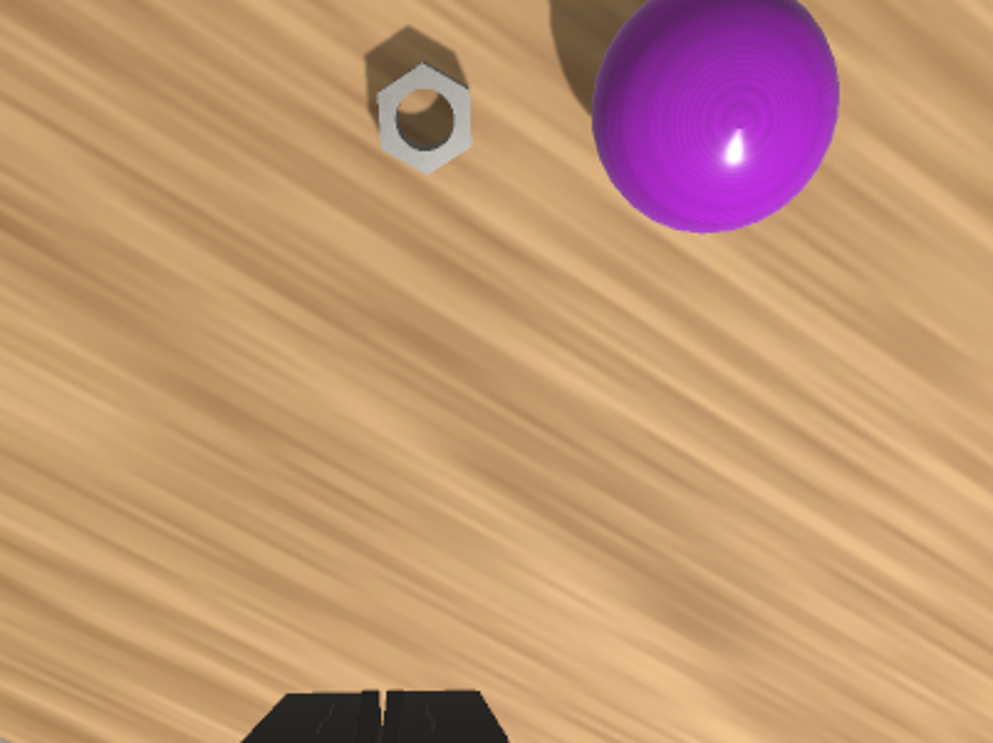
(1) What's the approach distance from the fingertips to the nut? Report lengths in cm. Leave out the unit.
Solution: 10.7
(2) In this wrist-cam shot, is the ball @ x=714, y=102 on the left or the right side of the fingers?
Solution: right
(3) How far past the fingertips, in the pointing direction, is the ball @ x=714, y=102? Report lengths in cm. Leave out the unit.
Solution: 7.6
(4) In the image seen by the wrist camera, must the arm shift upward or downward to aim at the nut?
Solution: up
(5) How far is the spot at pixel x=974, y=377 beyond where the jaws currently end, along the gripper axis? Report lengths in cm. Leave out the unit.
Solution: 11.5
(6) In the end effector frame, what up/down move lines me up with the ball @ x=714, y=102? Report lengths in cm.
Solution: up: 5.3
